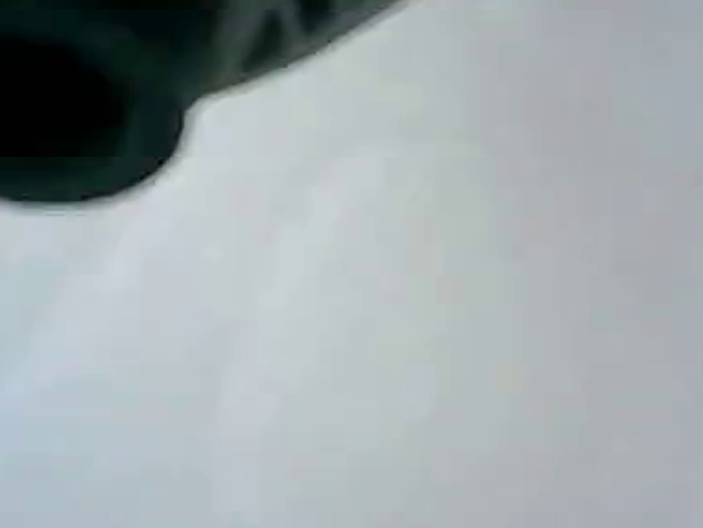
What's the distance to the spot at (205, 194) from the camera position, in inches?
The depth is 8.0 in.
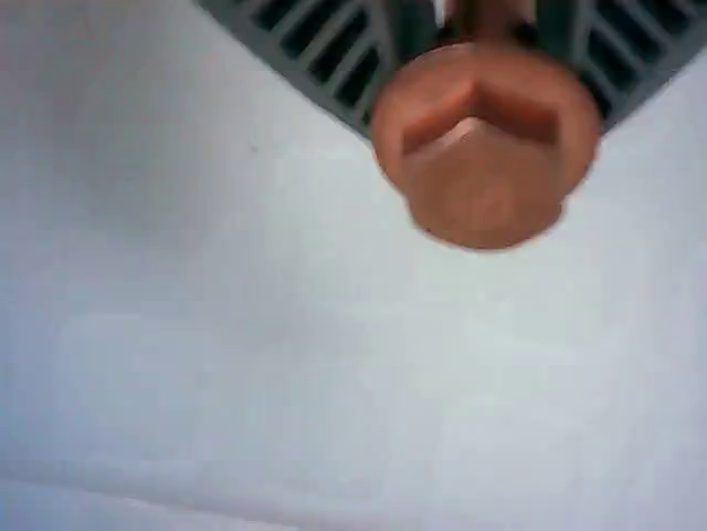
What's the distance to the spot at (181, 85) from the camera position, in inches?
The depth is 12.0 in.
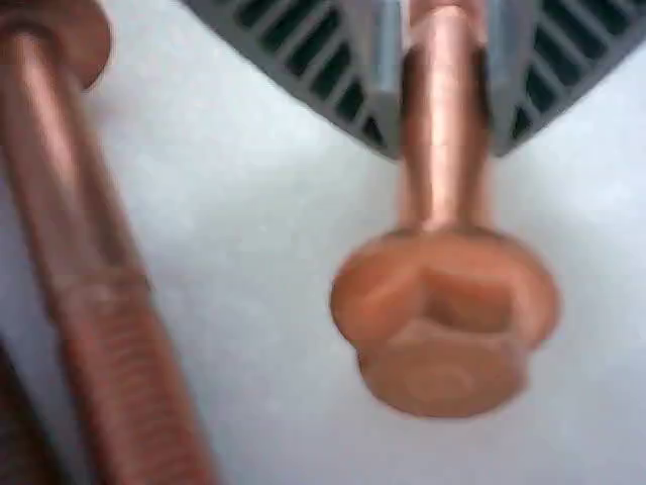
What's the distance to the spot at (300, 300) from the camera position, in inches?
The depth is 5.9 in.
